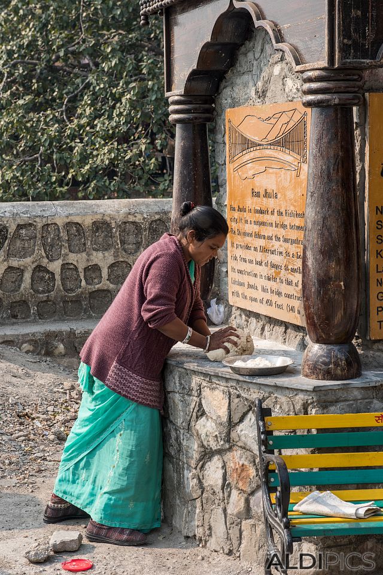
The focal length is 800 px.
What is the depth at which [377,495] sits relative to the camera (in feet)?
10.6

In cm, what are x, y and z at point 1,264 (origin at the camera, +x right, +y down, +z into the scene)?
(-159, -19, 669)

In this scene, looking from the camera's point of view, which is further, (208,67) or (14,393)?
(14,393)

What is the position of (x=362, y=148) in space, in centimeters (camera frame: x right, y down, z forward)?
(77, -62, 359)

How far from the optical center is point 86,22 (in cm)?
1058

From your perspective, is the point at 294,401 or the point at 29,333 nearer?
the point at 294,401

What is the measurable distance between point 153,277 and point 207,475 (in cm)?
98

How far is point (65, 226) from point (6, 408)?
5.77 ft

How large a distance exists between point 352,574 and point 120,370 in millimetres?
1375

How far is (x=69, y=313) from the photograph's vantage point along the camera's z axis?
6980mm

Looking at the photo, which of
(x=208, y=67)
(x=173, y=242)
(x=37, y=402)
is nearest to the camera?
(x=173, y=242)

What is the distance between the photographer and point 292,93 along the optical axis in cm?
412

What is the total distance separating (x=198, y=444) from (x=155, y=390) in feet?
1.09

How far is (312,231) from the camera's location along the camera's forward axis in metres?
3.42

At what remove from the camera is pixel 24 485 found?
4734 millimetres

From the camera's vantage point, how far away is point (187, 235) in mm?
3764

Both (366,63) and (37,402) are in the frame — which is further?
(37,402)

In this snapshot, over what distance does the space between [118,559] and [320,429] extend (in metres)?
1.15

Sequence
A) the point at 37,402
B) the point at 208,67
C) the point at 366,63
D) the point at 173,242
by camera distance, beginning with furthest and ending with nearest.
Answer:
the point at 37,402 → the point at 208,67 → the point at 173,242 → the point at 366,63

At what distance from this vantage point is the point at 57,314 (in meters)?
6.94

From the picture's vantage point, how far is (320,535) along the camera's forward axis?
9.58 ft

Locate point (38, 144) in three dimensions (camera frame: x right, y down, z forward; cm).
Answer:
(-202, -188, 1058)

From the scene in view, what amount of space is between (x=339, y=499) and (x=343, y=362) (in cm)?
58
